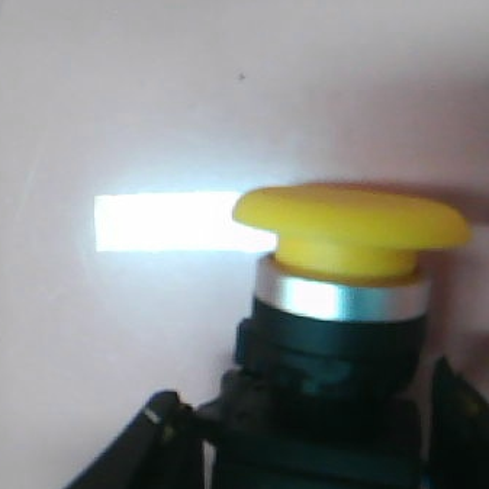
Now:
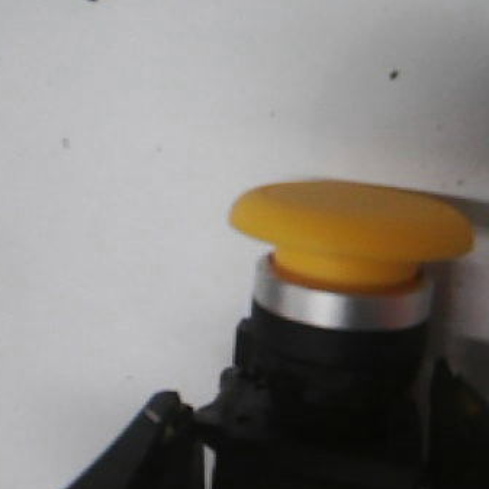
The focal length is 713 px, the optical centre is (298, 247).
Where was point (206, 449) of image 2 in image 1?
on the gripper
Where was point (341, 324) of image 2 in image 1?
moved
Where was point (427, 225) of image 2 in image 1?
moved
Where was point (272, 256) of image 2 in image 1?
moved
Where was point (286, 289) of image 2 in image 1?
moved
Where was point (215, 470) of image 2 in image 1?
on the gripper
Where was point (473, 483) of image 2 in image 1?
on the gripper
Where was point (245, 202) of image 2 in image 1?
moved
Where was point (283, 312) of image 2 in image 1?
moved
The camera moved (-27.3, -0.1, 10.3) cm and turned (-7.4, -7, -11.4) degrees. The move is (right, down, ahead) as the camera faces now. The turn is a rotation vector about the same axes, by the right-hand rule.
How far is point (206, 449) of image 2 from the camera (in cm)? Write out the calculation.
In image 1: it moves with the camera, so can't triangulate
Estimated depth ≈ 9.3 cm
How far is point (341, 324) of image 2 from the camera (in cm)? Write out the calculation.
In image 1: it moved, so can't triangulate
Estimated depth ≈ 10.2 cm
